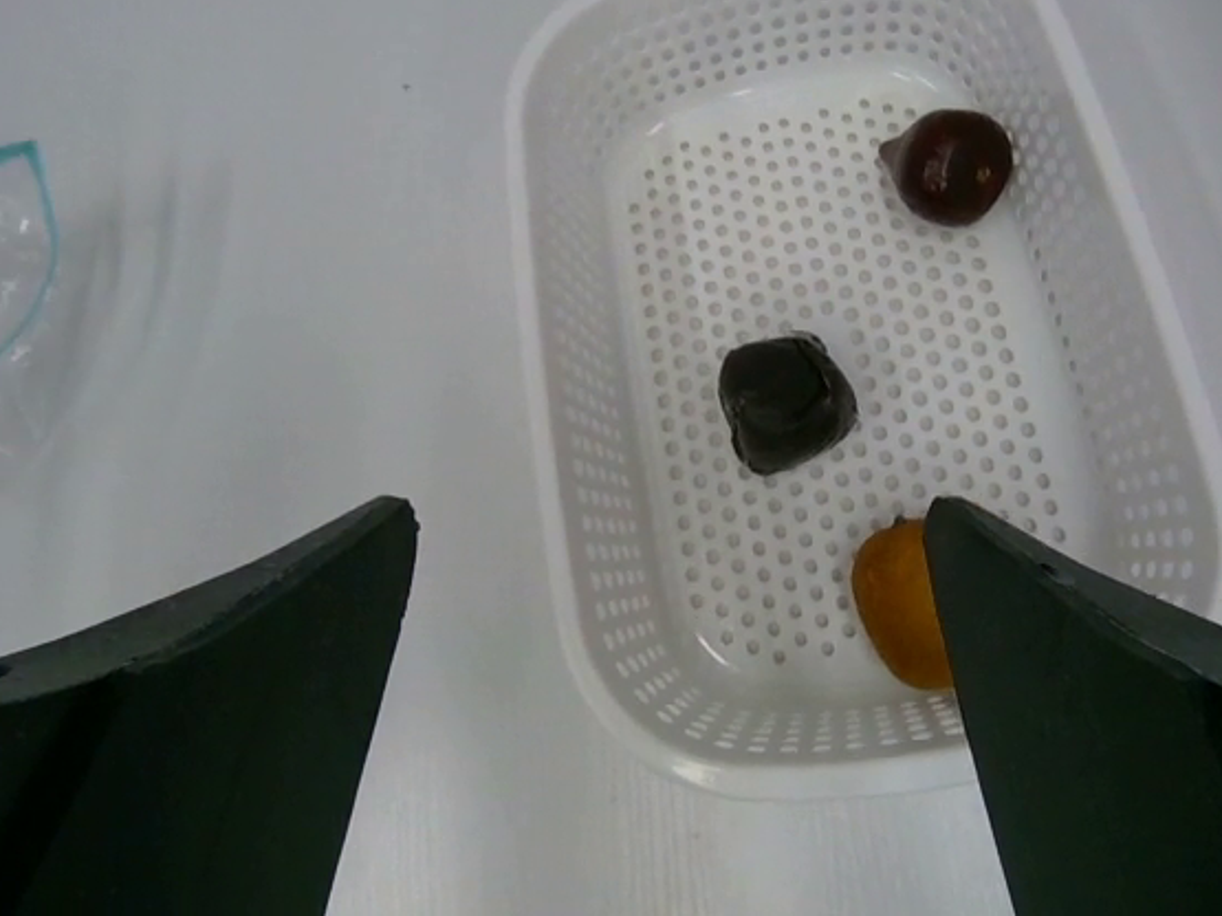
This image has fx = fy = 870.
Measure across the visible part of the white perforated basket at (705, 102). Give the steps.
True span ≈ 23.9 cm
Edge pixels: (538, 451), (1156, 266)
Span in pixels = √((1156 - 538)² + (451 - 266)²) = 645 px
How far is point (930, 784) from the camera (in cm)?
27.7
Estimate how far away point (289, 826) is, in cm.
10.2
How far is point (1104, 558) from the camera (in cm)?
35.7
